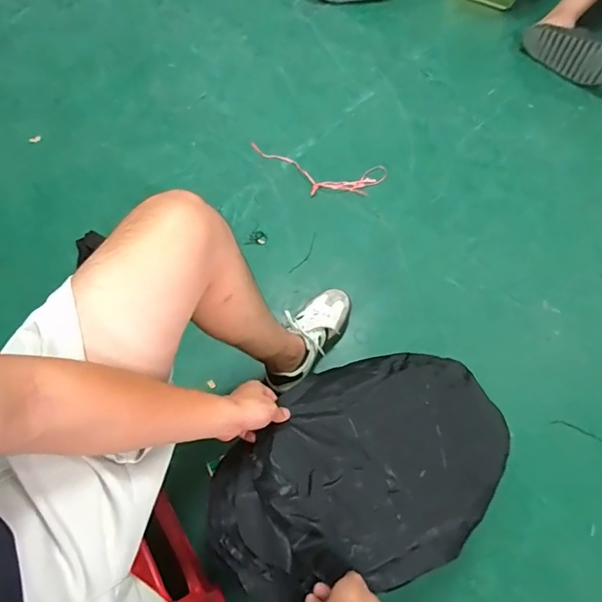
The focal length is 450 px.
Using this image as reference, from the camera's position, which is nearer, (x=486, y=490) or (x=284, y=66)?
(x=486, y=490)

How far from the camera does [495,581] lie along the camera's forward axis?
0.836m

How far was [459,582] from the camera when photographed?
0.820 m

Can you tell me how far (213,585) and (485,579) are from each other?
19.33 inches

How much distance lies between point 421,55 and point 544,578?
1.397 metres

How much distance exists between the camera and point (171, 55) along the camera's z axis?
1.393 meters

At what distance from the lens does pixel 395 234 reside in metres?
1.124

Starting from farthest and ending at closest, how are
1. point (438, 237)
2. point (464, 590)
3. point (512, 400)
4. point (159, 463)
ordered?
point (438, 237) → point (512, 400) → point (464, 590) → point (159, 463)

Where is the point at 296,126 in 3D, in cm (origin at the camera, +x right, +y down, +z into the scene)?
(-1.4, -48.8, 127.8)

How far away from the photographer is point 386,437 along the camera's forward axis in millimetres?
678

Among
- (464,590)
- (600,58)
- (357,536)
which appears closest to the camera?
(357,536)

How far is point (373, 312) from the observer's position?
1.058 meters

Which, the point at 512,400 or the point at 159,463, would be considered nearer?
the point at 159,463

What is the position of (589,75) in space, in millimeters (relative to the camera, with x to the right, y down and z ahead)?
(824, -644, 1340)

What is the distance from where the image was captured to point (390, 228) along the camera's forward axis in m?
1.135

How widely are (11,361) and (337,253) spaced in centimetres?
81.3

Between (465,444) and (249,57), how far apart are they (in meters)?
1.277

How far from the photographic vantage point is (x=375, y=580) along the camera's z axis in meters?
0.616

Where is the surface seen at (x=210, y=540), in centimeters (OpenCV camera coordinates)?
(-12.9, 34.2, 64.0)

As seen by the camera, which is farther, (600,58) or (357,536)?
(600,58)

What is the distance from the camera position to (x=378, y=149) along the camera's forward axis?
125.1cm

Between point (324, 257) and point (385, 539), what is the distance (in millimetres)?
639

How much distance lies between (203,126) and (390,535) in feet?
3.648
